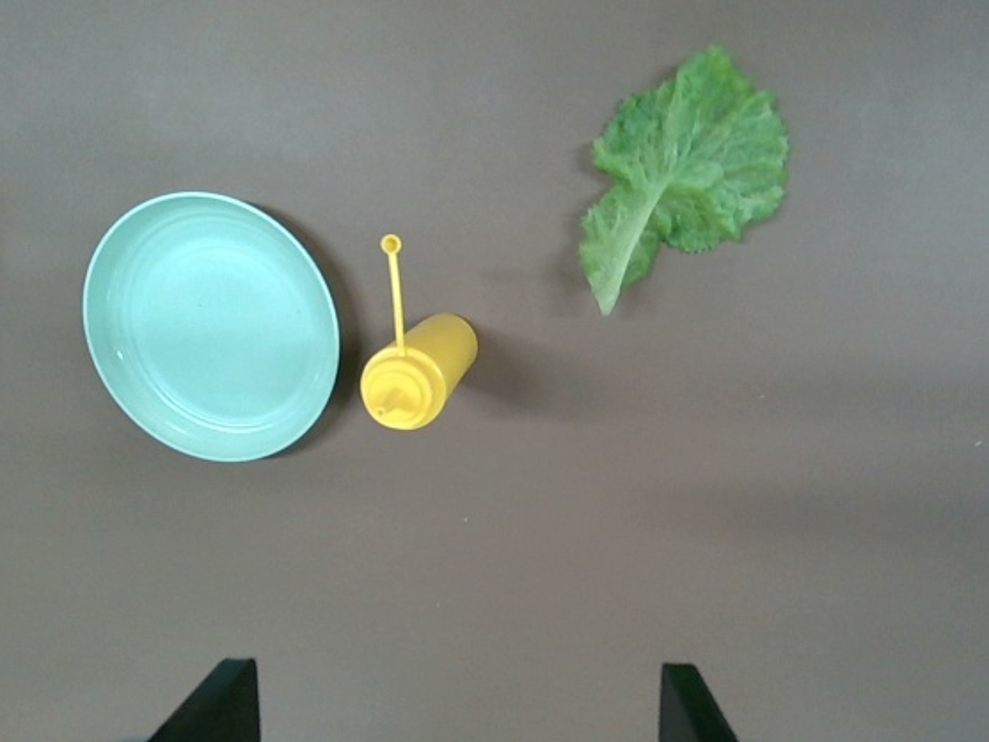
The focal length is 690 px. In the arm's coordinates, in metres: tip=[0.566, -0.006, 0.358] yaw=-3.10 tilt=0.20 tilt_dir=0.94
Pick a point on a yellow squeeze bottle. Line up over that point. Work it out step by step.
Yellow squeeze bottle: at (409, 380)
Spot straight below the gripper: (550, 380)
Gap right in the picture ≈ -0.067 m
Gap up in the picture ≈ 0.029 m
Picture right, in the arm's axes = (cos(yaw), sin(yaw)) = (cos(-3.10), sin(-3.10)) = (-0.999, -0.042)
Picture up, in the arm's axes = (-sin(yaw), cos(yaw)) = (0.042, -0.999)
Move = gap right · picture right + gap up · picture up = -0.067 · (-0.999, -0.042) + 0.029 · (0.042, -0.999) = (0.068, -0.026) m
New position = tip + move = (0.566, -0.006) + (0.068, -0.026) = (0.634, -0.032) m
Distance to move = √(0.068² + (-0.026)²) = 0.073 m
Lined up to begin with (within 0.02 m)? 0.073 ≥ 0.02, so no
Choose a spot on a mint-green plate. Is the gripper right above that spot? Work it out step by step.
Mint-green plate: at (212, 332)
Spot straight below the gripper: (550, 380)
Gap right in the picture ≈ -0.259 m
Gap up in the picture ≈ 0.034 m
Picture right, in the arm's axes = (cos(yaw), sin(yaw)) = (cos(-3.10), sin(-3.10)) = (-0.999, -0.042)
Picture up, in the arm's axes = (-sin(yaw), cos(yaw)) = (0.042, -0.999)
Move = gap right · picture right + gap up · picture up = -0.259 · (-0.999, -0.042) + 0.034 · (0.042, -0.999) = (0.260, -0.023) m
New position = tip + move = (0.566, -0.006) + (0.260, -0.023) = (0.826, -0.029) m
Distance to move = √(0.260² + (-0.023)²) = 0.261 m
Lined up (within 0.02 m)? 0.261 ≥ 0.02, so no
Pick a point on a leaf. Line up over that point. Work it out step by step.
Leaf: at (693, 149)
Spot straight below the gripper: (550, 380)
Gap right in the picture ≈ 0.092 m
Gap up in the picture ≈ 0.155 m
Picture right, in the arm's axes = (cos(yaw), sin(yaw)) = (cos(-3.10), sin(-3.10)) = (-0.999, -0.042)
Picture up, in the arm's axes = (-sin(yaw), cos(yaw)) = (0.042, -0.999)
Move = gap right · picture right + gap up · picture up = 0.092 · (-0.999, -0.042) + 0.155 · (0.042, -0.999) = (-0.085, -0.159) m
New position = tip + move = (0.566, -0.006) + (-0.085, -0.159) = (0.481, -0.165) m
Distance to move = √((-0.085)² + (-0.159)²) = 0.180 m
Lined up to begin with (within 0.02 m)? 0.180 ≥ 0.02, so no
